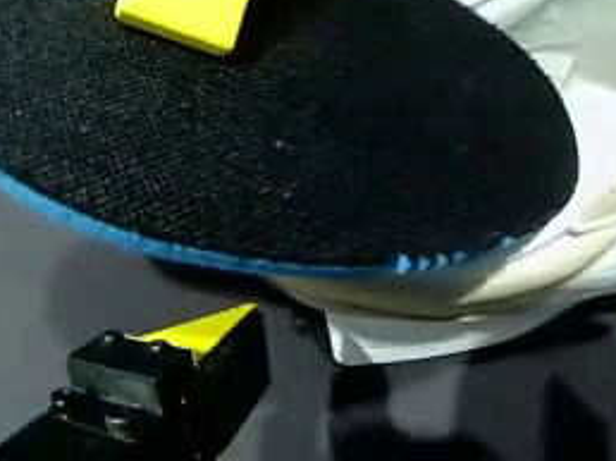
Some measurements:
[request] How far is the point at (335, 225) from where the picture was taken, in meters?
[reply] Roughly 0.075 meters.
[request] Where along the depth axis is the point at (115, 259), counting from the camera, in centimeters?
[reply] 24.8 centimeters from the camera.
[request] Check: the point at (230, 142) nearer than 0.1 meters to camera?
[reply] Yes
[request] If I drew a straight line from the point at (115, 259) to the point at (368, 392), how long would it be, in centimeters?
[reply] About 14.2 centimeters.
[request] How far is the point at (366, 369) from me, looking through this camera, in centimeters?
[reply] The camera is 19.0 centimeters from the point at (366, 369).
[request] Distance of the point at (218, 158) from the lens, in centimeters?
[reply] Estimated at 7.2 centimeters.
